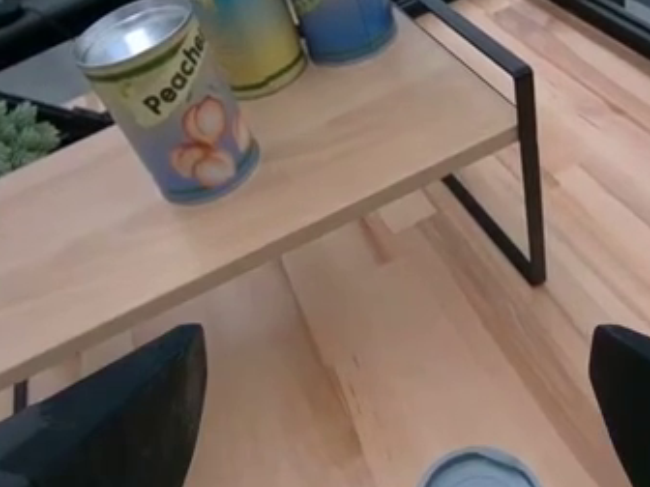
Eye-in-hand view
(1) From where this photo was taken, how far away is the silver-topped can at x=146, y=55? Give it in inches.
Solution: About 12.1 inches
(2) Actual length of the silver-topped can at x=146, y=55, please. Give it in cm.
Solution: About 11.5 centimeters
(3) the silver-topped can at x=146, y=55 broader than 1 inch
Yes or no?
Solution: Yes
